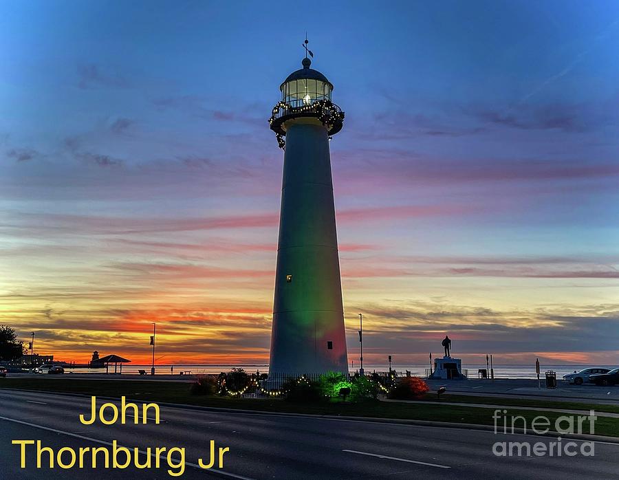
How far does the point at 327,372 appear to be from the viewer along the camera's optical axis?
30688mm

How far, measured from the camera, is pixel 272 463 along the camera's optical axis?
11.7m

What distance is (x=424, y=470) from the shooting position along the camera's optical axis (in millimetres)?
11117

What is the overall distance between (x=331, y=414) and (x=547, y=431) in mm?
7992

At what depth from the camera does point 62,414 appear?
2153 centimetres

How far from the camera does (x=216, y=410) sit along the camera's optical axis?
24156 millimetres

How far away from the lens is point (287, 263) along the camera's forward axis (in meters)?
32.1

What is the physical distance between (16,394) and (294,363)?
17170 millimetres

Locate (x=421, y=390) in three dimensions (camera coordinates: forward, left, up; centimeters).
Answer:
(2883, -566, -756)

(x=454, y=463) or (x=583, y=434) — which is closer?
(x=454, y=463)

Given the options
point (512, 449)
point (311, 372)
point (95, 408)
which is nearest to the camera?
point (512, 449)

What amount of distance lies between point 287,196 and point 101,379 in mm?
31883

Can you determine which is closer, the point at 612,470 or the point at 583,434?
the point at 612,470

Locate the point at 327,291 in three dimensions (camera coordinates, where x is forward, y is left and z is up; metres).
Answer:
(31.52, -0.96, -2.82)

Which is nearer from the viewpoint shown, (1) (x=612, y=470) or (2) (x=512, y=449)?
(1) (x=612, y=470)

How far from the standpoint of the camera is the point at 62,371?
76.3m

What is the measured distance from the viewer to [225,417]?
827 inches

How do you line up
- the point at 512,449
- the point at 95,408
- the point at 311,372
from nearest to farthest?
the point at 512,449, the point at 95,408, the point at 311,372

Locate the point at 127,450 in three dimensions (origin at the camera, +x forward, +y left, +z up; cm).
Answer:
(1310, 416, -480)

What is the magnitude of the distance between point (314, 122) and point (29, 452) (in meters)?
24.7

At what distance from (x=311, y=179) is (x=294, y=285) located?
616cm

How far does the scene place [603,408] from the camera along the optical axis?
77.1ft

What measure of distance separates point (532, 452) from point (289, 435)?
20.7 ft
